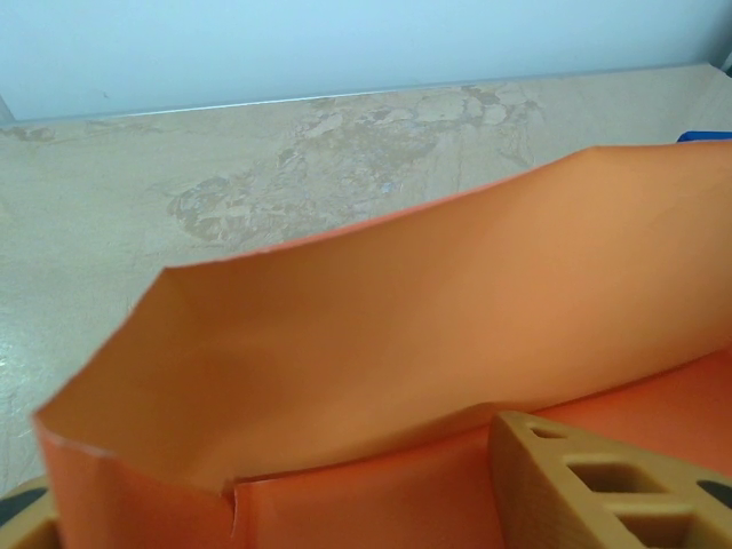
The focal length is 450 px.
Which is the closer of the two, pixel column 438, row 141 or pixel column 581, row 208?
pixel column 581, row 208
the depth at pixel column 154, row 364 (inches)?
2.4
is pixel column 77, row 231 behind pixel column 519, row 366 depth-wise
yes
